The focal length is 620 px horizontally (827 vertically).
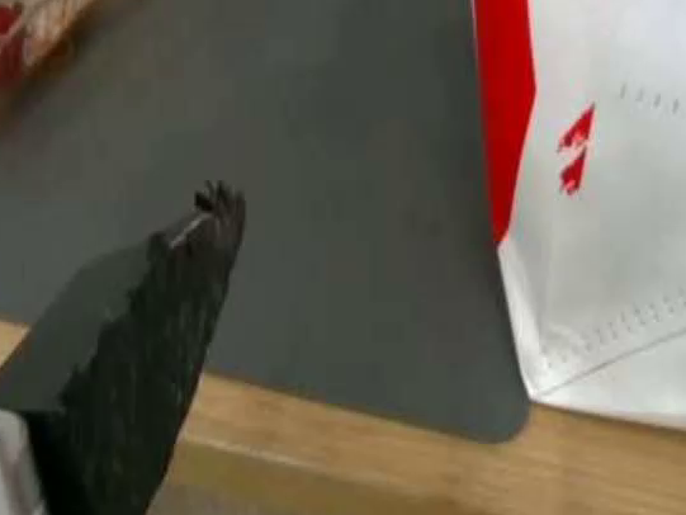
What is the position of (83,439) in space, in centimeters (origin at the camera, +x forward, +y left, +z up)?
(8.6, 3.2, -1.7)

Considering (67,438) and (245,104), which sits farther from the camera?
(245,104)

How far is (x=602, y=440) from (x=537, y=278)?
0.050 meters

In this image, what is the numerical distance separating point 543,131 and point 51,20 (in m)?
0.270

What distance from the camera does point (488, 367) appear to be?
0.766 feet

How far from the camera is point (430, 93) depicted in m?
0.342

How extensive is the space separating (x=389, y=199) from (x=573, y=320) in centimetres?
11.1

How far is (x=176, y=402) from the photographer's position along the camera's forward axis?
0.360 ft

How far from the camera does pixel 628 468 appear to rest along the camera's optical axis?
0.206 m

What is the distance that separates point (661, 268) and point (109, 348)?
15.9 centimetres

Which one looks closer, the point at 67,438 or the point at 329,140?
the point at 67,438

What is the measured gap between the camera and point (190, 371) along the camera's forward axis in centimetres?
11.5

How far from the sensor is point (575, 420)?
0.713ft

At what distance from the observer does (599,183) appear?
18.1cm

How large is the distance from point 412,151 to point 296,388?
0.398 ft

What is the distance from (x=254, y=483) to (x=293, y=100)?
0.550 ft

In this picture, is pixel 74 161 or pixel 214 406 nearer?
pixel 214 406

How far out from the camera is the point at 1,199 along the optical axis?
306 millimetres

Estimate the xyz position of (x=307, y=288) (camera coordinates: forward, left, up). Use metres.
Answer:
(0.261, 0.014, -0.009)

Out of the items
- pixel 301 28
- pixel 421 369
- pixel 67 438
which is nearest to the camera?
pixel 67 438

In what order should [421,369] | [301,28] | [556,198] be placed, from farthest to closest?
[301,28], [421,369], [556,198]

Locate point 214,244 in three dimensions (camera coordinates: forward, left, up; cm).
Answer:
(12.3, 2.4, 0.2)

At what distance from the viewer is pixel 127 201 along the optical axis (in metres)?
0.299
